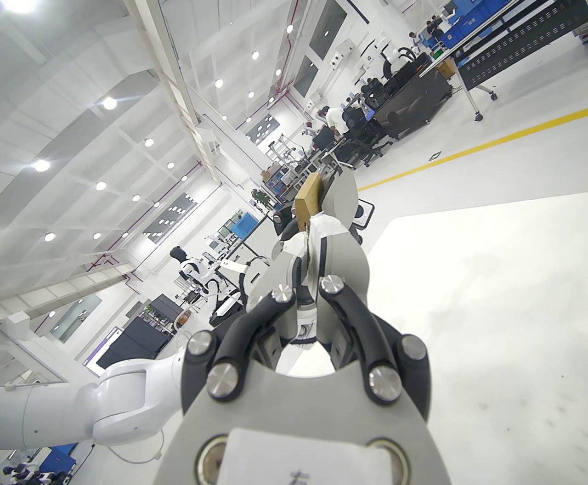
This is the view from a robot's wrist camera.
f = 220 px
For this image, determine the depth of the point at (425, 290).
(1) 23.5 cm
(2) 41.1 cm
2
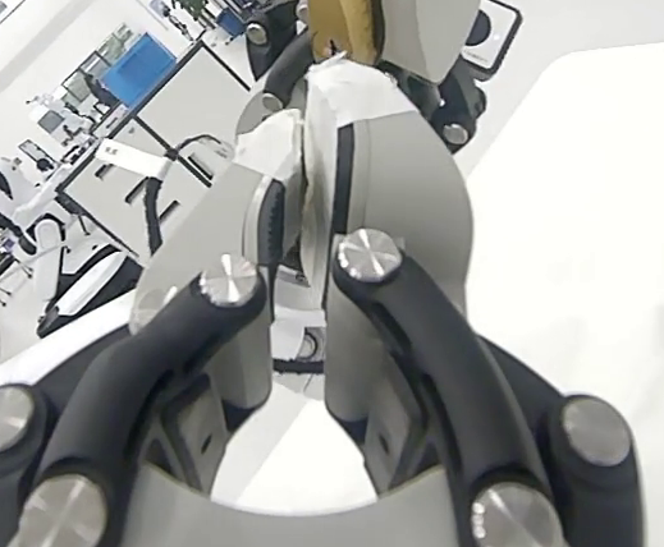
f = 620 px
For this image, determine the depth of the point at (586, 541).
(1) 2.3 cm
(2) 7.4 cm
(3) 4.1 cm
2
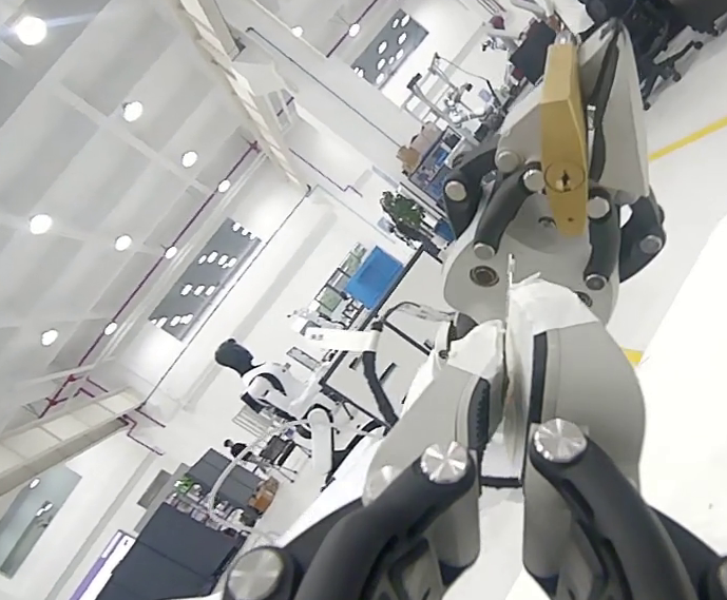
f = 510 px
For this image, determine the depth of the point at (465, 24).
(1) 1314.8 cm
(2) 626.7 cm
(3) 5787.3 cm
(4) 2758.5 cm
2
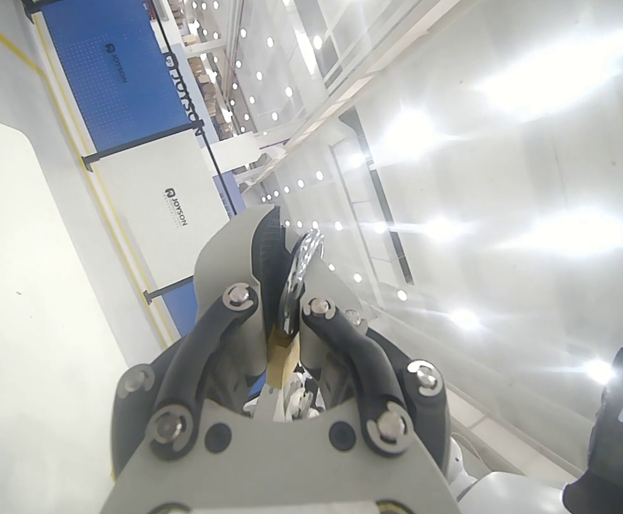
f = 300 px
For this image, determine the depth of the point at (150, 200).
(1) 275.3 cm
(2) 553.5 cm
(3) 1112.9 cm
1
